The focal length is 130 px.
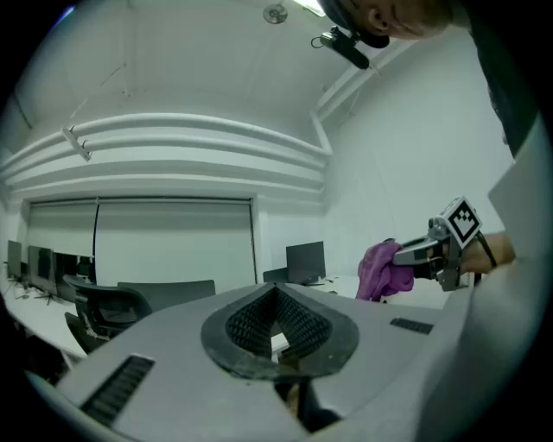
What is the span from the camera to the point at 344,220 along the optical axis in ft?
5.310

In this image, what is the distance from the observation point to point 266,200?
140.4cm

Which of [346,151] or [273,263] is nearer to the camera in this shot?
[273,263]

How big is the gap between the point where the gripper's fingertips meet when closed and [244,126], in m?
1.009

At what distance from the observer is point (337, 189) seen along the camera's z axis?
1.713 meters

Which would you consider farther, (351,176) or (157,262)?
(351,176)

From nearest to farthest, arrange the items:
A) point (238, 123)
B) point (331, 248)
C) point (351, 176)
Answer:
point (238, 123)
point (351, 176)
point (331, 248)

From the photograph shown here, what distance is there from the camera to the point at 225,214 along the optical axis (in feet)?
4.481

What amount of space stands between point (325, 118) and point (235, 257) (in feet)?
8.139

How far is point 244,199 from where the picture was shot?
1.492 m

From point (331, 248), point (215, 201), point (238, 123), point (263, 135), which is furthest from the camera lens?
point (331, 248)

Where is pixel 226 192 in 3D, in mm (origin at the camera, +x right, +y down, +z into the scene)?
(-499, -279, 1266)

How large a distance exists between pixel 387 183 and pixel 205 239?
2.032 metres

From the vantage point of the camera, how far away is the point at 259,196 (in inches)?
54.18

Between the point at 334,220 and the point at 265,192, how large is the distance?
1.038 meters

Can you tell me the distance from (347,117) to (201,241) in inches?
99.35

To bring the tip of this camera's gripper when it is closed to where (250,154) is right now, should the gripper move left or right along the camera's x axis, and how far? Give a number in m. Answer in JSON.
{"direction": "left", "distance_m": 0.233}

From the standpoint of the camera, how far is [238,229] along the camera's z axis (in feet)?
4.577

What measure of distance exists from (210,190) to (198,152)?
392mm

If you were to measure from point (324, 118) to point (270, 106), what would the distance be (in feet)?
2.819

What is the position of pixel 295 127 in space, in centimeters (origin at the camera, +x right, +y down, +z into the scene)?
(31.3, -149.8, 184.3)

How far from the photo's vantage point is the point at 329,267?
167.5cm

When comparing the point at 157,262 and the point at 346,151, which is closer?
the point at 157,262

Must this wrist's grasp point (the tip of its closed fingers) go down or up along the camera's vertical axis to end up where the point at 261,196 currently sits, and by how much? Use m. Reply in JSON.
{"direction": "up", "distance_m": 0.302}

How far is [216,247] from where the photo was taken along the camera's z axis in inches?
48.88

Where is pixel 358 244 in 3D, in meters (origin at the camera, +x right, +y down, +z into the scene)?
(1.016, 0.315, 1.435)

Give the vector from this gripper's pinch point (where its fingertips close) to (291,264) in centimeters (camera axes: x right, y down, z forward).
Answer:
(12.8, 33.7, 96.8)
